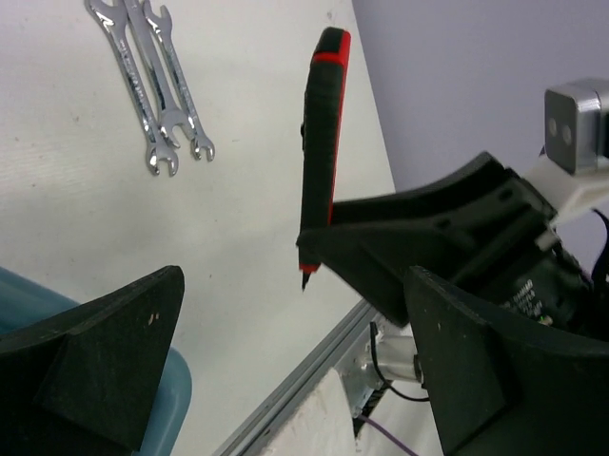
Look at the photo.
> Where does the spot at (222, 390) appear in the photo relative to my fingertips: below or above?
below
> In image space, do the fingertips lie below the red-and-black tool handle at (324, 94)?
yes
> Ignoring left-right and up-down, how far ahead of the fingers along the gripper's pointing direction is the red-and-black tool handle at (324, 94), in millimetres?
68
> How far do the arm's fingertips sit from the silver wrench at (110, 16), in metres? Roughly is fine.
0.29
